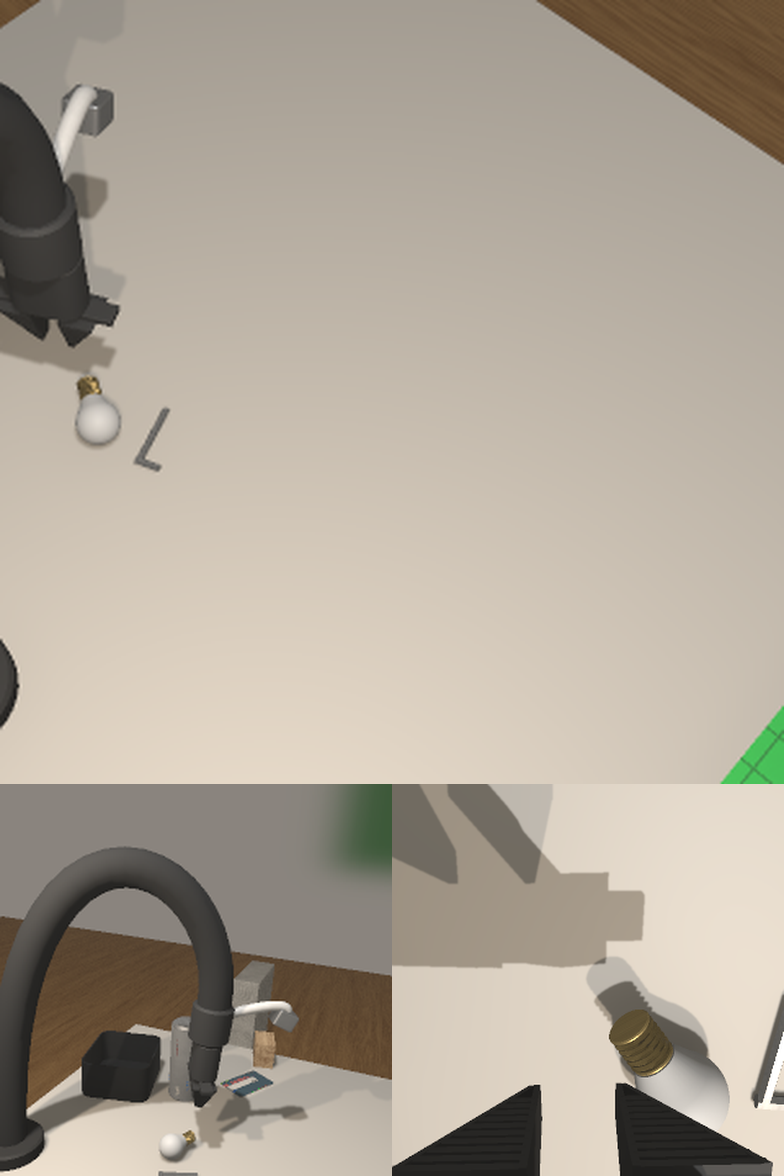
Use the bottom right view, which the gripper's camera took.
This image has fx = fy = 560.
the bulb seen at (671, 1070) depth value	7.7 inches
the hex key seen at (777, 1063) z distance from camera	8.7 inches
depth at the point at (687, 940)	7.9 inches
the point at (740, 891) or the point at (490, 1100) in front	the point at (740, 891)
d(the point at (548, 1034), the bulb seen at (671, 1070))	2.0 inches
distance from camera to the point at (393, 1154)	9.8 inches
